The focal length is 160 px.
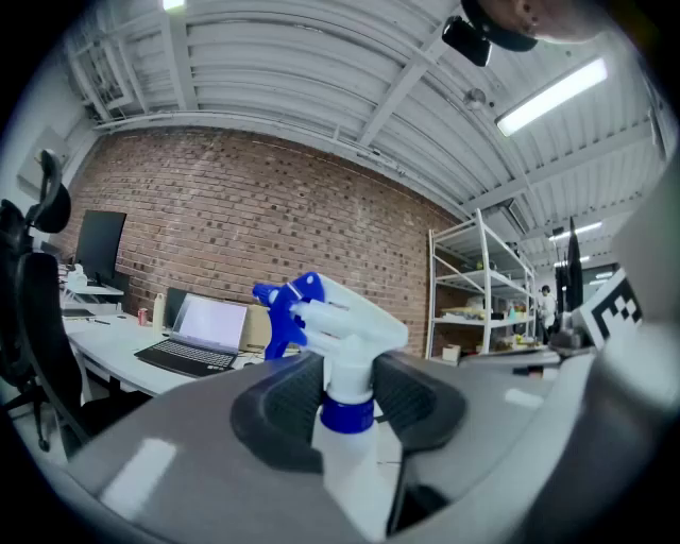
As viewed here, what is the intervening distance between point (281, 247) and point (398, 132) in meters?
1.681

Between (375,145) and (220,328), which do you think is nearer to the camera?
(220,328)

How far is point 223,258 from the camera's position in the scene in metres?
0.935

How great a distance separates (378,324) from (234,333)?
2.708 ft

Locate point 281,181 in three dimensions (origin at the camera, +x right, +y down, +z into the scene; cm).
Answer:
(-48.0, -72.0, 113.7)

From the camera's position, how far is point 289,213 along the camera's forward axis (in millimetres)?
1139

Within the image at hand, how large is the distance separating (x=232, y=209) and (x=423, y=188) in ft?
6.774

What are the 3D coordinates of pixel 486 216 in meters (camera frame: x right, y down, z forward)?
(2.427, -0.926, 2.070)

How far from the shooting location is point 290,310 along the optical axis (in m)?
0.106

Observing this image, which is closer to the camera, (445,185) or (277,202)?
(277,202)

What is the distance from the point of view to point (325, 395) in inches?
3.85

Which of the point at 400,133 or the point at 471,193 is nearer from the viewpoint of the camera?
the point at 400,133

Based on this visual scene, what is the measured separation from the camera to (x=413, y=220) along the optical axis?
5.373 feet

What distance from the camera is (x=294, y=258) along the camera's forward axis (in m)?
1.120

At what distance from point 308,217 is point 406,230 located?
1004mm

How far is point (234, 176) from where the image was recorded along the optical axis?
3.273ft

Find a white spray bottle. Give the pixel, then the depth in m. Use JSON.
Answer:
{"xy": [342, 351], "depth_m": 0.098}

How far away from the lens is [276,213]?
3.620 ft
